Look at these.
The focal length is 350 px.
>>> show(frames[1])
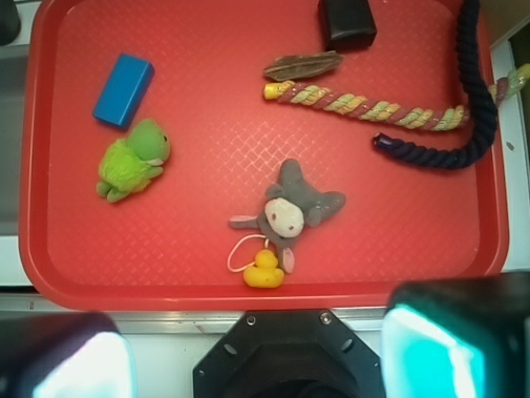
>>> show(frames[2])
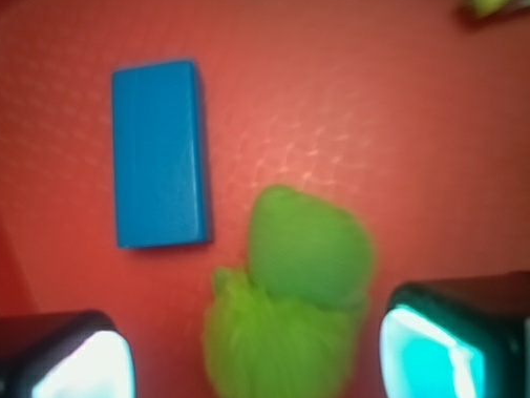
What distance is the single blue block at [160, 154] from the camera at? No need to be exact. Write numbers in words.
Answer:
One hundred ten millimetres.
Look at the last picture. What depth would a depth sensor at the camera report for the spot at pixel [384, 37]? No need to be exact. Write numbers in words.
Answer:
One hundred twenty-five millimetres.
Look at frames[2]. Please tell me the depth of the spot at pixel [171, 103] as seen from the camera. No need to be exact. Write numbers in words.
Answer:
One hundred twelve millimetres.
